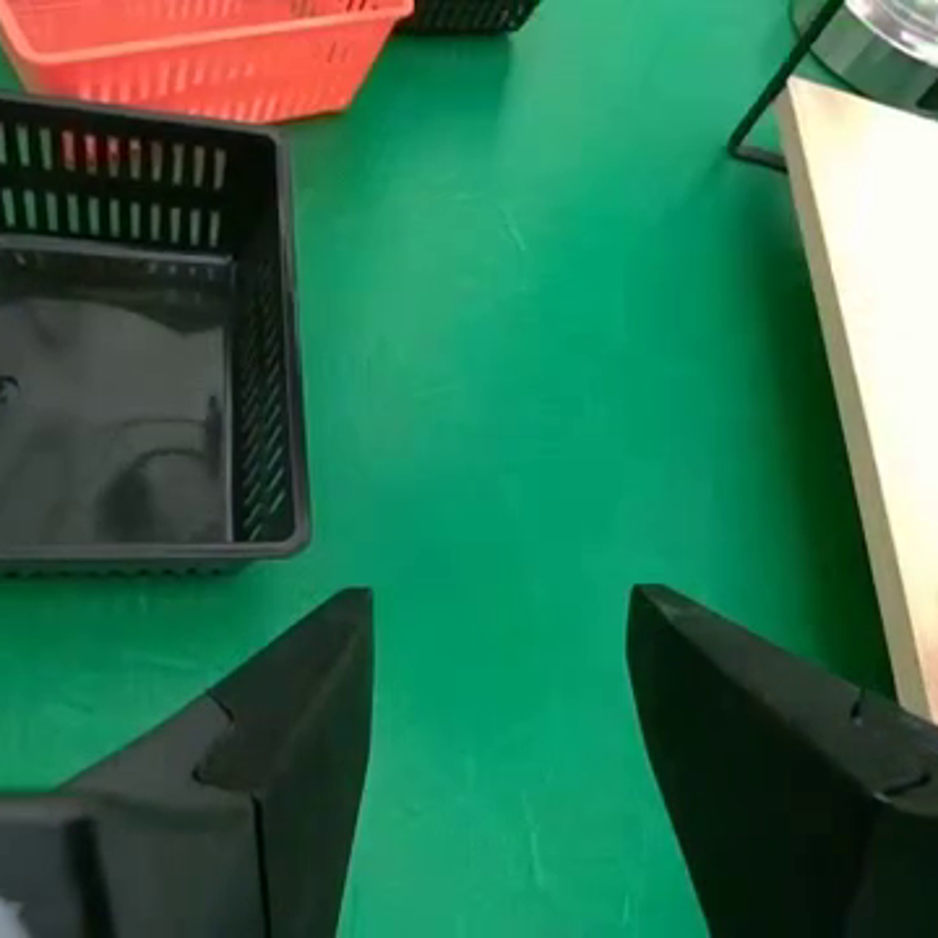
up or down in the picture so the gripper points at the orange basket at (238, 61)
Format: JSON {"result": "up"}
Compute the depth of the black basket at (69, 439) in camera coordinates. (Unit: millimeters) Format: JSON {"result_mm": 264}
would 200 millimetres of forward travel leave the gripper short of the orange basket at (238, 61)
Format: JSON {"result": true}
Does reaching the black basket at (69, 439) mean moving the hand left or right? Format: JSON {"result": "left"}
